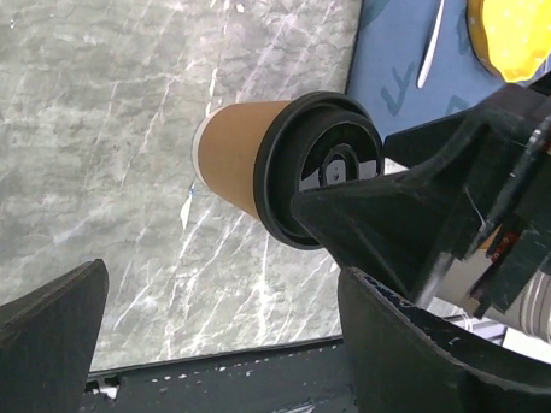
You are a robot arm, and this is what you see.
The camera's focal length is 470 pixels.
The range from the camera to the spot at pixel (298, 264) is 41 cm.
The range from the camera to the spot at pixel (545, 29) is 57 cm.
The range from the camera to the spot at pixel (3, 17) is 22 cm.
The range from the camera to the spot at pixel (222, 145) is 28 cm.
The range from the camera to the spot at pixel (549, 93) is 20 cm.
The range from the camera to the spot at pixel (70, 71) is 25 cm.
